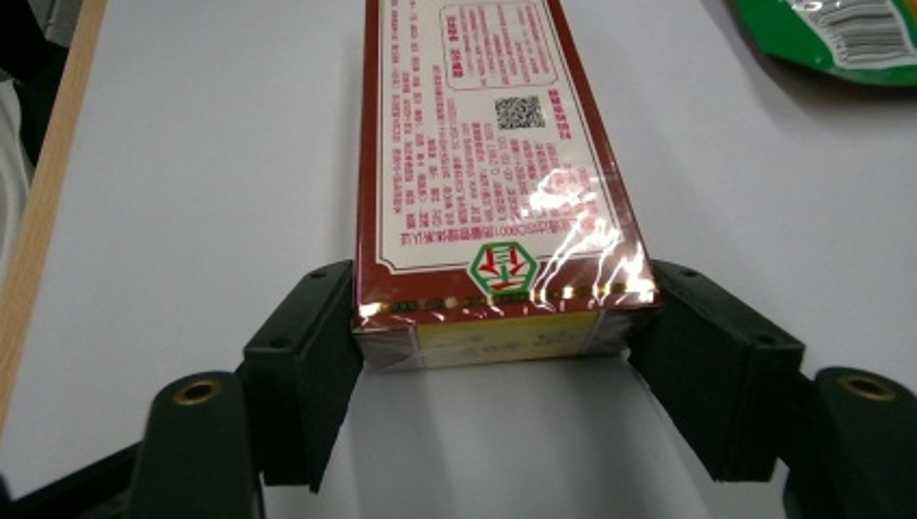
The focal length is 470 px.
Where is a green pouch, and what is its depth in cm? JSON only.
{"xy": [840, 37], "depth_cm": 15.4}
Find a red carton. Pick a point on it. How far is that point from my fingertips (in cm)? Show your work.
Where the fingertips would meet: at (494, 286), depth ≈ 11.2 cm
Red carton: at (492, 171), depth ≈ 9.0 cm
Forward = object depth - fingertip depth = 9.0 - 11.2 = -2.2 cm
Right of the fingertips ≈ -0.2 cm
Down from the fingertips ≈ -2.3 cm
Straight-line distance = sqrt(forward^2 + right^2 + down^2) = sqrt((-2.2)^2 + (-0.2)^2 + (-2.3)^2) = 3.2 cm
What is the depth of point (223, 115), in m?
0.155
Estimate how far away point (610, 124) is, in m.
0.149
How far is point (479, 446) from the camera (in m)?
0.102
